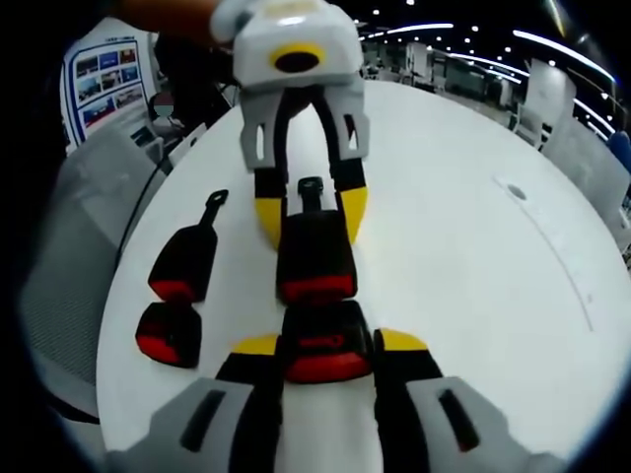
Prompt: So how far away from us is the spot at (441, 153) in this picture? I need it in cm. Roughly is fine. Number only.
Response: 29

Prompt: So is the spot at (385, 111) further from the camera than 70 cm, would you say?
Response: No.

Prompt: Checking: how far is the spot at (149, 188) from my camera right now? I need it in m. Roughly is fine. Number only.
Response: 0.28

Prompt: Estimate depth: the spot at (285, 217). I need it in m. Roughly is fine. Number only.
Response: 0.16

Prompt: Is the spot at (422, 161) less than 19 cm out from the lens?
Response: No.

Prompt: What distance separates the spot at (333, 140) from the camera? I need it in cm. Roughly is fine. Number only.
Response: 14

